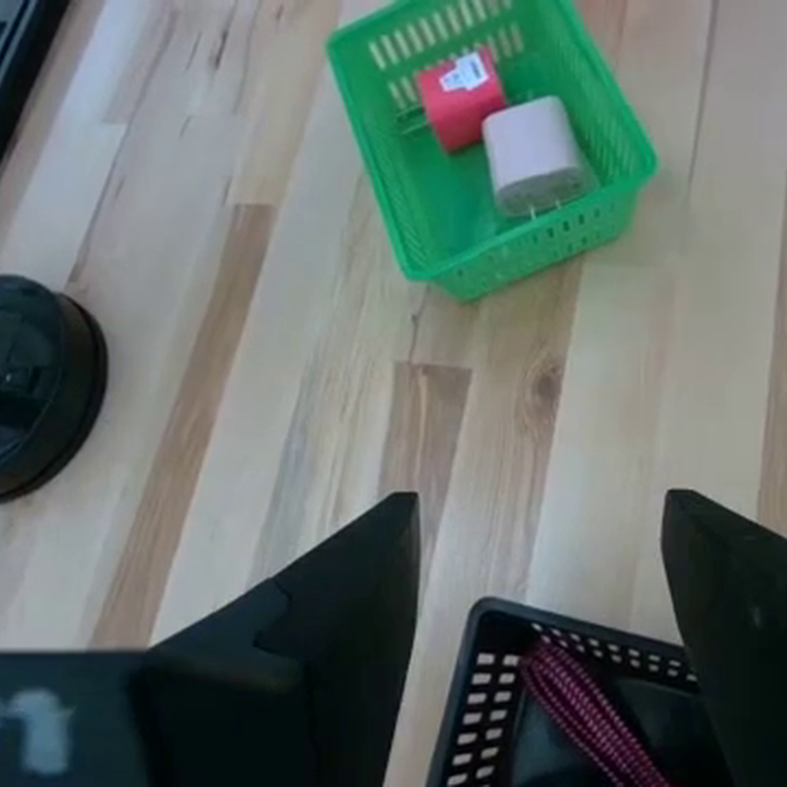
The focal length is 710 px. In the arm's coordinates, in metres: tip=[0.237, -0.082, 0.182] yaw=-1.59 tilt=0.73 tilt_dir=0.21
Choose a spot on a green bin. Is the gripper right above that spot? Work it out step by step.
Green bin: pixel (457, 215)
Spot straight below the gripper: (611, 611)
Gap right in the image: about -0.065 m
Gap up in the image: about 0.197 m
Image right, in the arm's axes = (cos(yaw), sin(yaw)) = (cos(-1.59), sin(-1.59)) = (-0.019, -1.000)
Image up, in the arm's axes = (-sin(yaw), cos(yaw)) = (1.000, -0.019)
Move = gap right * image right + gap up * image up = -0.065 * (-0.019, -1.000) + 0.197 * (1.000, -0.019) = (0.198, 0.061) m
Goal = tip + move = (0.237, -0.082) + (0.198, 0.061) = (0.435, -0.021) m
Distance to move = sqrt(0.198^2 + 0.061^2) = 0.207 m
Lined up (within 0.02 m)? 0.207 >= 0.02, so no
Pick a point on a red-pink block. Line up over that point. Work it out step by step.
Red-pink block: pixel (462, 97)
Spot straight below the gripper: (611, 611)
Gap right in the image: about -0.055 m
Gap up in the image: about 0.244 m
Image right, in the arm's axes = (cos(yaw), sin(yaw)) = (cos(-1.59), sin(-1.59)) = (-0.019, -1.000)
Image up, in the arm's axes = (-sin(yaw), cos(yaw)) = (1.000, -0.019)
Move = gap right * image right + gap up * image up = -0.055 * (-0.019, -1.000) + 0.244 * (1.000, -0.019) = (0.245, 0.050) m
Goal = tip + move = (0.237, -0.082) + (0.245, 0.050) = (0.482, -0.032) m
Distance to move = sqrt(0.245^2 + 0.050^2) = 0.250 m
Already lined up (within 0.02 m)? 0.250 >= 0.02, so no
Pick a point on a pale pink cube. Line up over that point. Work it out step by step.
Pale pink cube: pixel (536, 149)
Spot straight below the gripper: (611, 611)
Gap right in the image: about -0.019 m
Gap up in the image: about 0.206 m
Image right, in the arm's axes = (cos(yaw), sin(yaw)) = (cos(-1.59), sin(-1.59)) = (-0.019, -1.000)
Image up, in the arm's axes = (-sin(yaw), cos(yaw)) = (1.000, -0.019)
Move = gap right * image right + gap up * image up = -0.019 * (-0.019, -1.000) + 0.206 * (1.000, -0.019) = (0.206, 0.015) m
Goal = tip + move = (0.237, -0.082) + (0.206, 0.015) = (0.443, -0.067) m
Distance to move = sqrt(0.206^2 + 0.015^2) = 0.207 m
Already lined up (within 0.02 m)? 0.207 >= 0.02, so no
